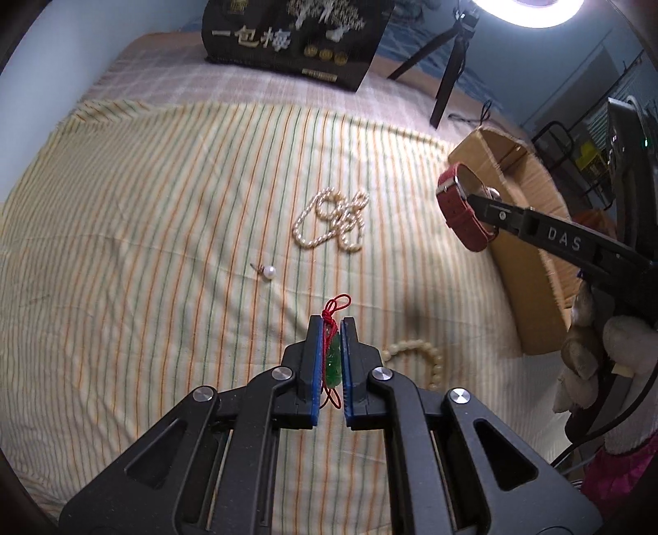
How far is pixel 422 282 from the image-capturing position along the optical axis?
0.650 feet

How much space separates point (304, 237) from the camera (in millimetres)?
185

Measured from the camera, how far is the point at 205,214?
169 millimetres

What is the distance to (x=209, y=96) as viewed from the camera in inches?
8.50

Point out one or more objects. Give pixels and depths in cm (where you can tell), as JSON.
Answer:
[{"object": "cream bead bracelet", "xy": [428, 362]}, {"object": "tangled cream pearl necklace", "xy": [333, 220]}, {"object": "striped yellow cloth", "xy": [173, 198], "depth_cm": 16.4}, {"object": "single white pearl stud", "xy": [268, 272], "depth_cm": 16.5}]

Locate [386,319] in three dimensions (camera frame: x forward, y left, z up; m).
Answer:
(0.178, -0.041, -0.044)

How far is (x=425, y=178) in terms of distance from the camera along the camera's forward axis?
24.9 centimetres

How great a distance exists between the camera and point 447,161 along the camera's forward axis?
27.3 cm

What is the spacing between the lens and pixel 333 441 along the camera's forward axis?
13.7cm

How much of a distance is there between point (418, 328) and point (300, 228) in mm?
117

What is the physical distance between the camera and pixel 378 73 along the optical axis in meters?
0.343

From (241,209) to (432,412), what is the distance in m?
0.173

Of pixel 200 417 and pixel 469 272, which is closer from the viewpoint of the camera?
pixel 200 417

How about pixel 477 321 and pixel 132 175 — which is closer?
pixel 132 175

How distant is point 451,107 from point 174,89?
0.451m

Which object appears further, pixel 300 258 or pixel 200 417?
pixel 300 258

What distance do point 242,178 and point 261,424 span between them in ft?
0.593

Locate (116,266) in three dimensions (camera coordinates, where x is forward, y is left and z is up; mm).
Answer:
(133, 152, -5)
